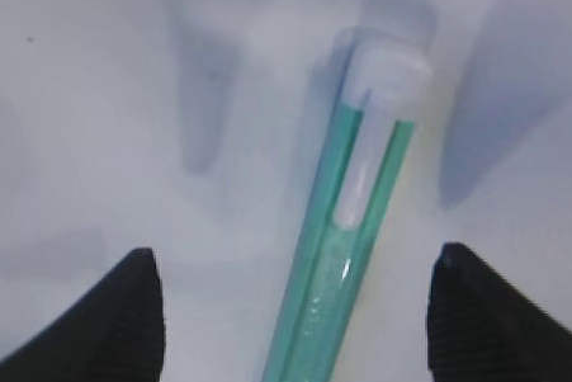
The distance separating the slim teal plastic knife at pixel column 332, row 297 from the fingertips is 2 centimetres.
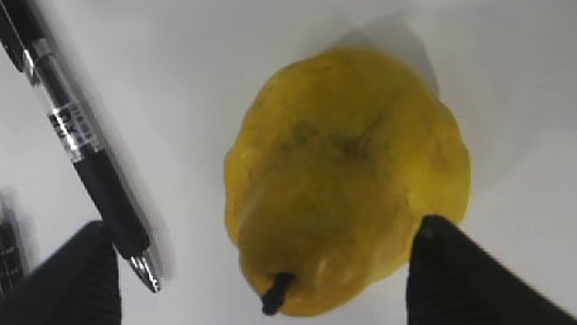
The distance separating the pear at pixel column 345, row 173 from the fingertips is 4 centimetres.
